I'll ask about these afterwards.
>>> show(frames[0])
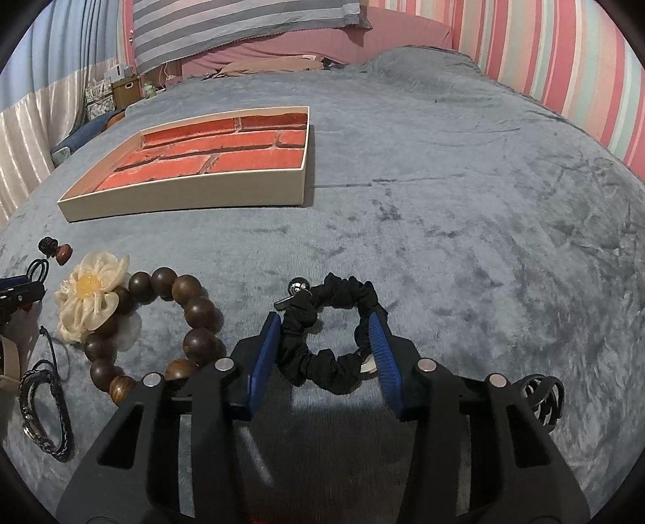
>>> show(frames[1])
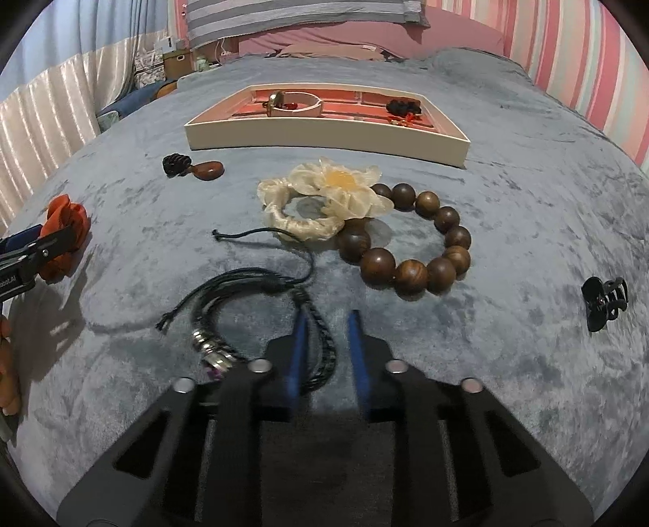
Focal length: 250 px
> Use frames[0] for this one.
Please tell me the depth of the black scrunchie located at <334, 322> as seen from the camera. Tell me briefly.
138 millimetres or so.
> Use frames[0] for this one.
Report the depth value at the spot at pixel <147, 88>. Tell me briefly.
About 1320 millimetres from the camera.
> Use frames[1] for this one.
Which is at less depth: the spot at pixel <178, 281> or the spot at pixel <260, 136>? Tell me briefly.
Closer: the spot at pixel <178, 281>
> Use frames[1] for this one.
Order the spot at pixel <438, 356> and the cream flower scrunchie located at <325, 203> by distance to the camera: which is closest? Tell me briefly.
The spot at pixel <438, 356>.
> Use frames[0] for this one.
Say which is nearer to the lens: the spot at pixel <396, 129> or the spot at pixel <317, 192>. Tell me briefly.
The spot at pixel <317, 192>, I think.
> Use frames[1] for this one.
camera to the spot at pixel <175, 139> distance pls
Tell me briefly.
It's 293 millimetres away.
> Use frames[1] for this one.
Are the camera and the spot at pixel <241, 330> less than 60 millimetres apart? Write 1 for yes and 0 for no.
0
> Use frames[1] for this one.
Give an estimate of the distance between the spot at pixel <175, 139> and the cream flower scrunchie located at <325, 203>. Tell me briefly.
Best guess: 300 millimetres.
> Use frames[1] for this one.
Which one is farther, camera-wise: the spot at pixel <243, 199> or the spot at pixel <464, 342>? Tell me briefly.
It's the spot at pixel <243, 199>.
